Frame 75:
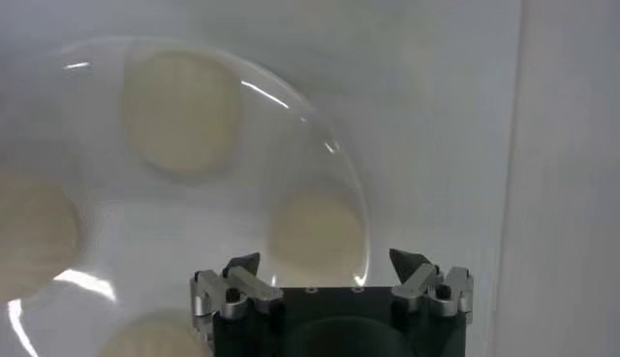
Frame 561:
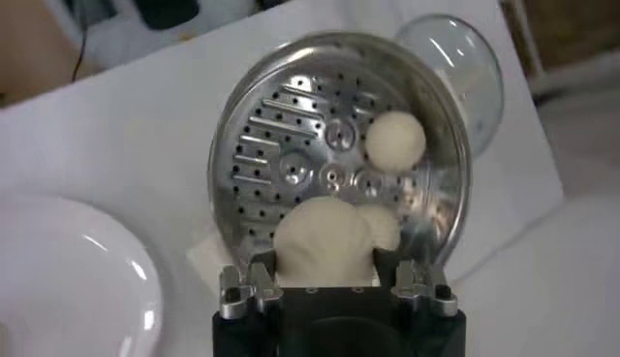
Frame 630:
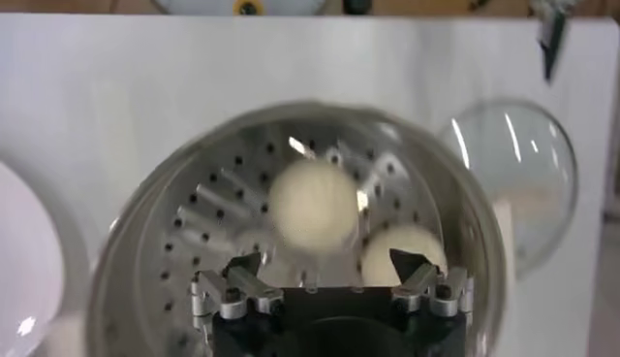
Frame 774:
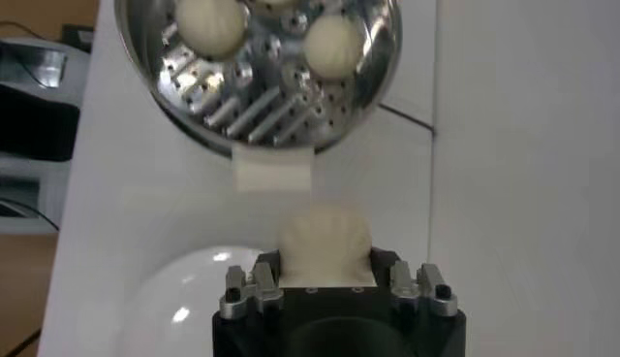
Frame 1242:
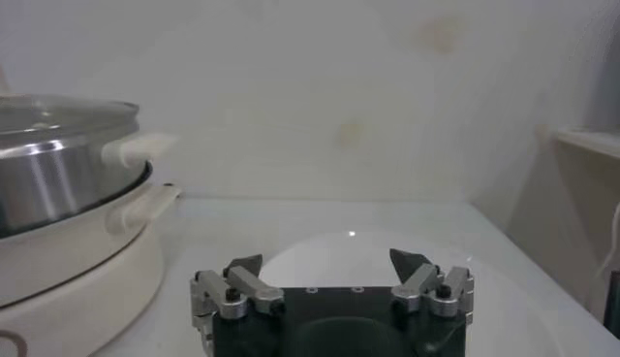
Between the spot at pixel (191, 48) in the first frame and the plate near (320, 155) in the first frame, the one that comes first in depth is the spot at pixel (191, 48) in the first frame.
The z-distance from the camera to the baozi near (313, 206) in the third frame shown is 24.1cm.
